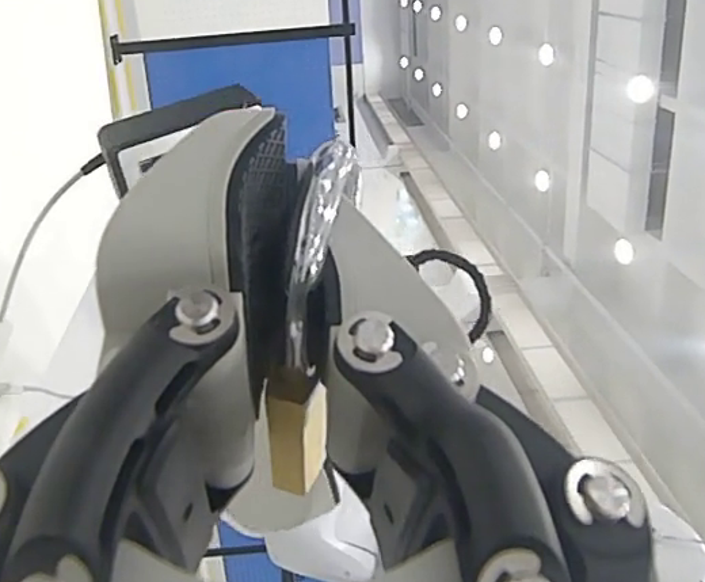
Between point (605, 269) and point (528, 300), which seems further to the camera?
point (528, 300)

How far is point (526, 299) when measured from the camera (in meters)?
6.509

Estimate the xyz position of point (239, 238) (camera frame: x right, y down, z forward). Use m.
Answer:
(-0.018, -0.009, 0.105)

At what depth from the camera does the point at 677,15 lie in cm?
439.6

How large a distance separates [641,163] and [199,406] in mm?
5478

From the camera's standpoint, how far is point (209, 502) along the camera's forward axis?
0.336ft

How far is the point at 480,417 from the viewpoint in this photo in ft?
0.281

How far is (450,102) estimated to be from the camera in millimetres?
7050

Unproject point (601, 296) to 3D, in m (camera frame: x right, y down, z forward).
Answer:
(2.140, 0.035, 5.826)

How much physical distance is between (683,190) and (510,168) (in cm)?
222.6

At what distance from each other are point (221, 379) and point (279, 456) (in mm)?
40

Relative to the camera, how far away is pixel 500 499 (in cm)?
7.5

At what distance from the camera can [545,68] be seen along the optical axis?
5.854m

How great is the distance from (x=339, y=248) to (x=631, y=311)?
5840 mm

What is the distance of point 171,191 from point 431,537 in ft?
0.210

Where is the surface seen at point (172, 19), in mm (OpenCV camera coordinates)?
(-761, -1143, 2572)

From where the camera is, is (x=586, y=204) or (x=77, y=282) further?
(x=586, y=204)

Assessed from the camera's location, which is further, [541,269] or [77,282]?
[541,269]

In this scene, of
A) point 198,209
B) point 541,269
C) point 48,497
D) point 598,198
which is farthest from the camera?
point 541,269

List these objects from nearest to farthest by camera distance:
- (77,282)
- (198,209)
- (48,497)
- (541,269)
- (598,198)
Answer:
(48,497) < (198,209) < (77,282) < (598,198) < (541,269)

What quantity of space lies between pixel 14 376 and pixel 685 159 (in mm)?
5008

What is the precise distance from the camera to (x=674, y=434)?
5.238 m

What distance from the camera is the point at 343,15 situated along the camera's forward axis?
2.580 metres
